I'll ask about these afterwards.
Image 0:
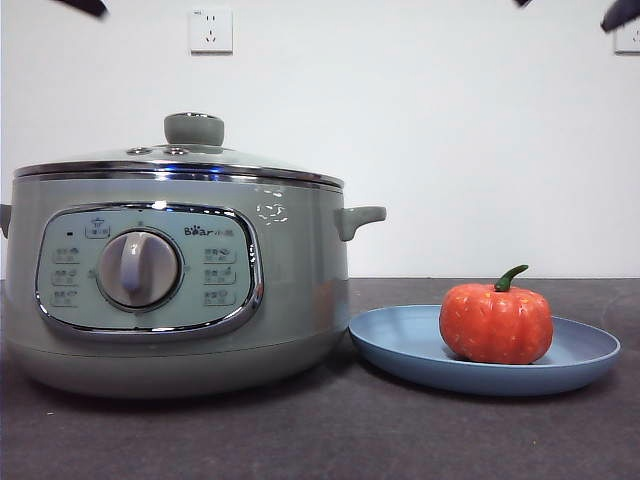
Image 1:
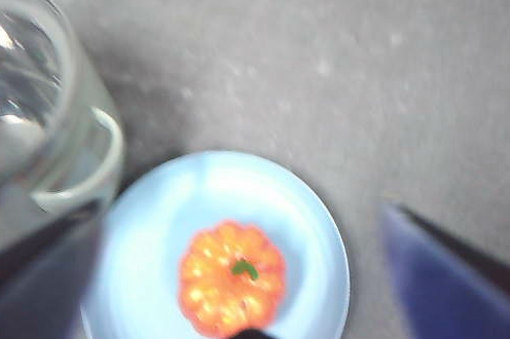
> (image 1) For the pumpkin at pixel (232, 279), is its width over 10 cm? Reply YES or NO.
NO
